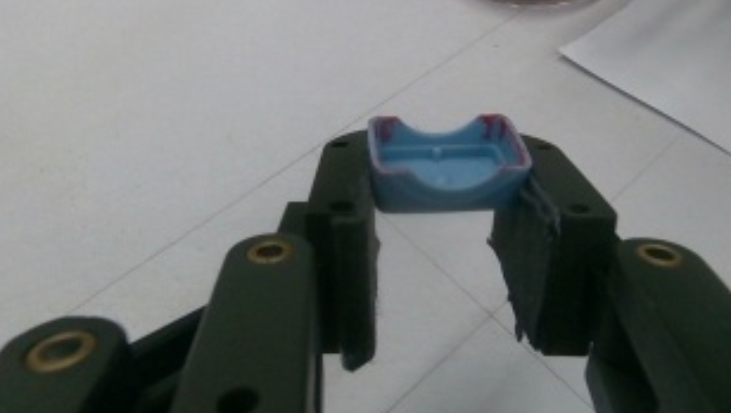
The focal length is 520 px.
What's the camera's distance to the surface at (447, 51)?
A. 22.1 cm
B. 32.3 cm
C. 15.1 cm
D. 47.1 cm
A

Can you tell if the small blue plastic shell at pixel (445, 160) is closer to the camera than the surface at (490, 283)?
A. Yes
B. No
A

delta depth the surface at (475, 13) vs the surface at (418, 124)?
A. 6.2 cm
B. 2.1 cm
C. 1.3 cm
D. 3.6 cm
D

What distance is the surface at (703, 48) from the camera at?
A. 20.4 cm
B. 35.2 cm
A

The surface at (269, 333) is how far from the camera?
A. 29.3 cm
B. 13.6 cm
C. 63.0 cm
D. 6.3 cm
D

